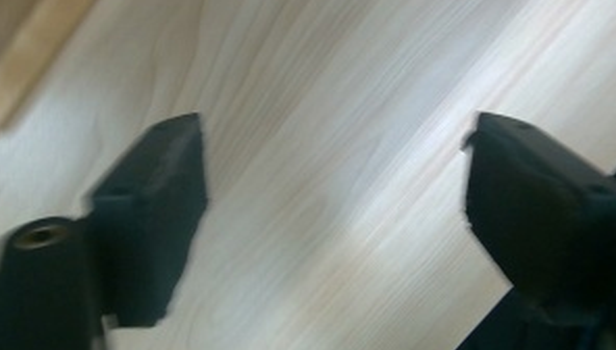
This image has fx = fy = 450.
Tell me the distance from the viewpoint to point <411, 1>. 254 mm
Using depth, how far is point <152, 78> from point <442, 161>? 176 mm
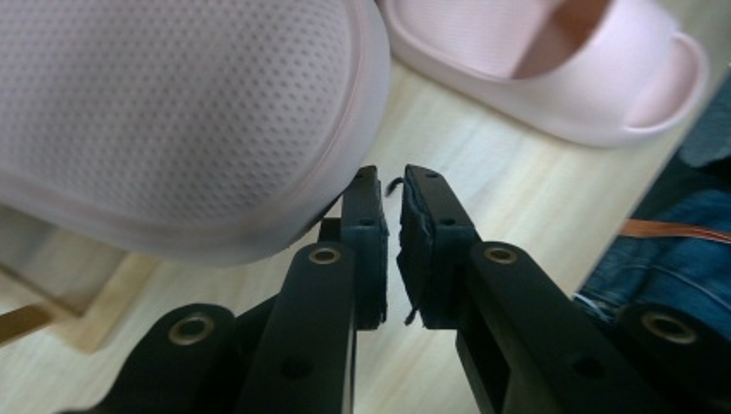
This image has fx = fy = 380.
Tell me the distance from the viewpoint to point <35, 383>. 280 mm
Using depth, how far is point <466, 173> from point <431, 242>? 233 mm
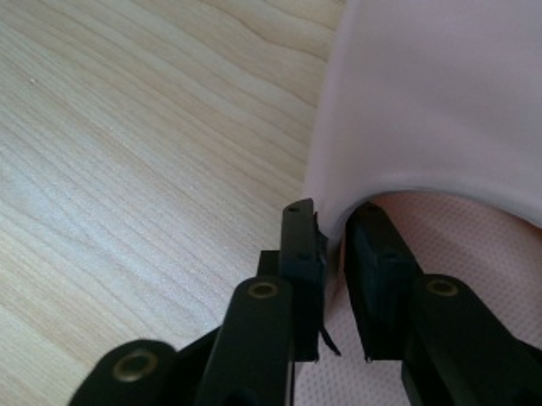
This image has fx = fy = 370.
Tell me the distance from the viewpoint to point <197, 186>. 148 mm
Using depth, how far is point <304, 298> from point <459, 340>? 31 mm
